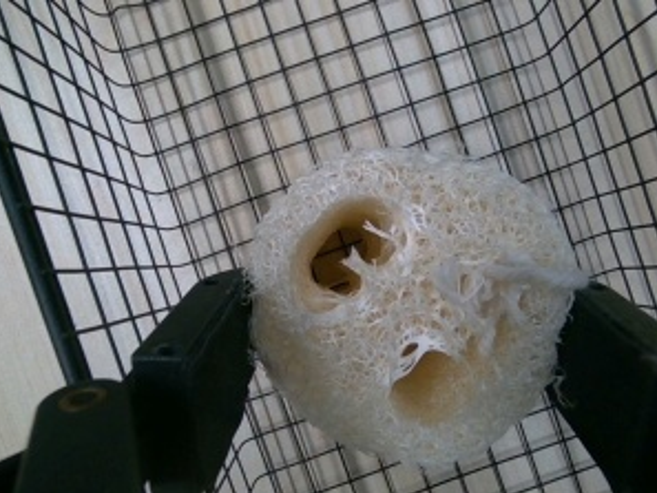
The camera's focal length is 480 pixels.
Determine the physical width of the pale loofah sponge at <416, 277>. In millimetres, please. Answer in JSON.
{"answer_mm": 54}
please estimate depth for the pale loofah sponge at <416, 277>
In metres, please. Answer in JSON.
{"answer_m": 0.08}
